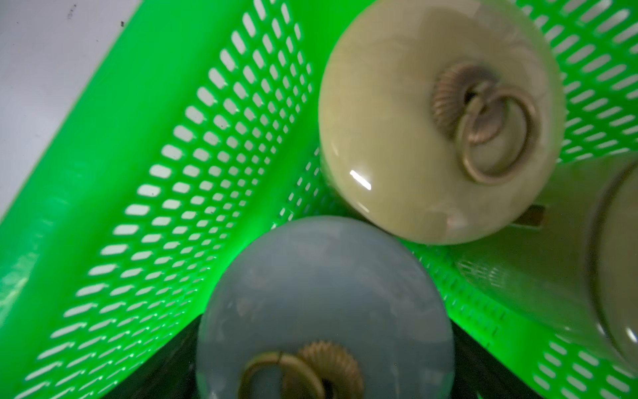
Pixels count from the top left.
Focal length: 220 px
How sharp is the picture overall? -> The picture is somewhat soft and blurry, with little fine detail.
Does point (169, 353) or point (507, 271) sit farther from the camera? Answer in a sentence. -> The more distant is point (507, 271).
How far off is the tipped canister at pixel (552, 262) from whoever took this picture? A rough figure will do. Answer in a sentence. -> It's 8 cm away.
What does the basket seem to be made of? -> Plastic
I want to know how far point (355, 200) is from the camera. A rough figure will do. Tell me briefly. -> 7 cm, roughly.
Order point (162, 239) and point (223, 355) by distance to the camera: which is closest? Tell me briefly. -> Closer: point (223, 355)
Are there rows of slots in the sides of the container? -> Yes, there are.
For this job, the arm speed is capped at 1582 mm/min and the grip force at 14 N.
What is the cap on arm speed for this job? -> 1582 mm/min
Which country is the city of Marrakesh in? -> Marrakesh is in Morocco.
